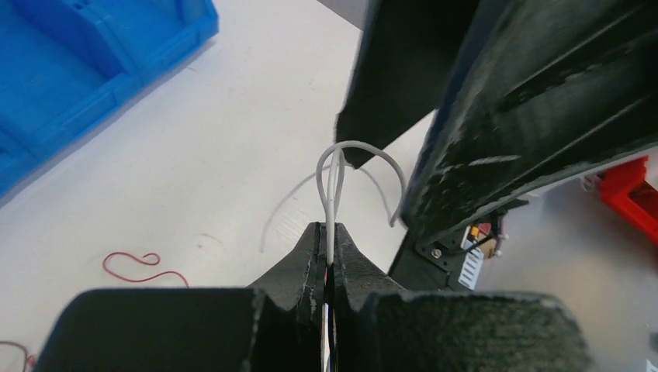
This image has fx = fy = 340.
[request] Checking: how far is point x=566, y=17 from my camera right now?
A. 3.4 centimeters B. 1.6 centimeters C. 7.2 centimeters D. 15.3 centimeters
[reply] C
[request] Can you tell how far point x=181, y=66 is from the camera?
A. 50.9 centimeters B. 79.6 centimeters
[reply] A
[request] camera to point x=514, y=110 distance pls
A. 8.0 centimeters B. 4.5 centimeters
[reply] A
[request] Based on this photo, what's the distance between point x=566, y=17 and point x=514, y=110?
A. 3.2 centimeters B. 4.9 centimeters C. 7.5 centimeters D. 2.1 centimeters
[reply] D
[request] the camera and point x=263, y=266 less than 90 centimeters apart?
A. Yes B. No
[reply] A
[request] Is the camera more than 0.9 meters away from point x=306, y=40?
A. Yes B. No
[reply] B
